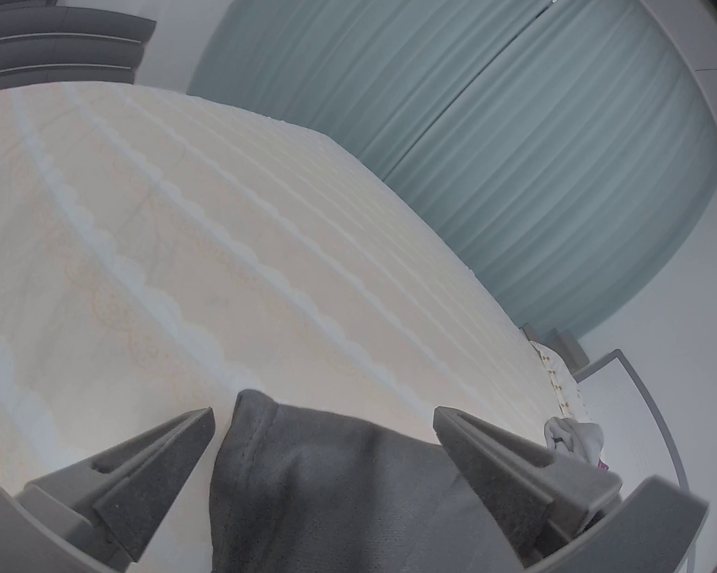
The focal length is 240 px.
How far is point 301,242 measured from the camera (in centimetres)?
22.7

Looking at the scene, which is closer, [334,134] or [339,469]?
[339,469]

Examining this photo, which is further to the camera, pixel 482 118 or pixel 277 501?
pixel 482 118

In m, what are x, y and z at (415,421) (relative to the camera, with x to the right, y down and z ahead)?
(0.047, 0.106, 0.173)

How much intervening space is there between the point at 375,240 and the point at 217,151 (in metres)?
0.257

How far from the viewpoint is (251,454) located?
81 mm

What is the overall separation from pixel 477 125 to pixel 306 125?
3.105 ft

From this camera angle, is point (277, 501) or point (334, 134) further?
point (334, 134)

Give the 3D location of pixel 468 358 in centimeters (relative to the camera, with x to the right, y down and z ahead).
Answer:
(16.7, 10.5, 33.9)

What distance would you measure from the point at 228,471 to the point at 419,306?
0.293 meters

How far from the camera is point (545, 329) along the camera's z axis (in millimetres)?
1463

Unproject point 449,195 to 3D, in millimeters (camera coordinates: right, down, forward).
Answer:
(506, -495, 1249)

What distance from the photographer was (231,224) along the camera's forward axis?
0.175m

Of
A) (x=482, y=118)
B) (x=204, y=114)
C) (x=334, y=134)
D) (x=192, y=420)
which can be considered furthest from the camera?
(x=334, y=134)

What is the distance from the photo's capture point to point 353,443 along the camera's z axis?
0.111 metres

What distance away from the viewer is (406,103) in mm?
1096

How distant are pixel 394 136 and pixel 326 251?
123.8 cm

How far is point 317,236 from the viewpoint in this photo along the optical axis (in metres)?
0.256

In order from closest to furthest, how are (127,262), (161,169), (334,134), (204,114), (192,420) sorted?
(192,420) < (127,262) < (161,169) < (204,114) < (334,134)

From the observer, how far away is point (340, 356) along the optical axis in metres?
0.165

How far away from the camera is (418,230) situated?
0.775 metres

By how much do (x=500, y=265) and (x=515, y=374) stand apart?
1.012 metres
